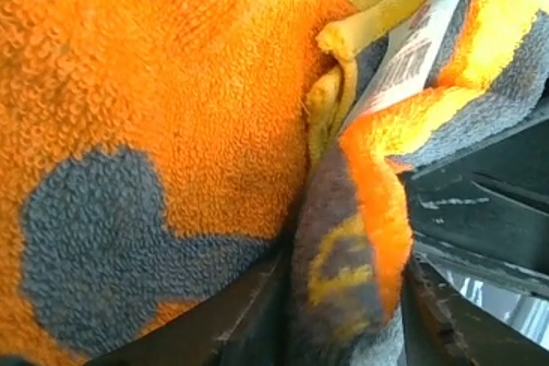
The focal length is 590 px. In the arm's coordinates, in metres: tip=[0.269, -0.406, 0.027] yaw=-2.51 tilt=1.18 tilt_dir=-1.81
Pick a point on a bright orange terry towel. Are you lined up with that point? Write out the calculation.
Bright orange terry towel: at (101, 5)
Where the gripper would land if lowered vertically: (287, 256)
Gap right in the image: about -0.055 m
Gap up in the image: about 0.060 m
Image right, in the arm's axes = (cos(yaw), sin(yaw)) = (cos(-2.51), sin(-2.51)) = (-0.807, -0.590)
Image up, in the arm's axes = (-sin(yaw), cos(yaw)) = (0.590, -0.807)
Move = gap right * image right + gap up * image up = -0.055 * (-0.807, -0.590) + 0.060 * (0.590, -0.807) = (0.080, -0.016) m
Target = tip + move = (0.269, -0.406) + (0.080, -0.016) = (0.349, -0.422) m
Distance to move = sqrt(0.080^2 + (-0.016)^2) = 0.082 m
Lined up (within 0.02 m)? 0.082 >= 0.02, so no
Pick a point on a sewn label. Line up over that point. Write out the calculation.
Sewn label: at (414, 42)
Where the gripper would land if lowered vertically: (287, 256)
Gap right in the image: about 0.018 m
Gap up in the image: about 0.056 m
Image right, in the arm's axes = (cos(yaw), sin(yaw)) = (cos(-2.51), sin(-2.51)) = (-0.807, -0.590)
Image up, in the arm's axes = (-sin(yaw), cos(yaw)) = (0.590, -0.807)
Move = gap right * image right + gap up * image up = 0.018 * (-0.807, -0.590) + 0.056 * (0.590, -0.807) = (0.019, -0.056) m
Target = tip + move = (0.269, -0.406) + (0.019, -0.056) = (0.288, -0.462) m
Distance to move = sqrt(0.019^2 + (-0.056)^2) = 0.059 m
Already lined up (within 0.02 m)? 0.059 >= 0.02, so no
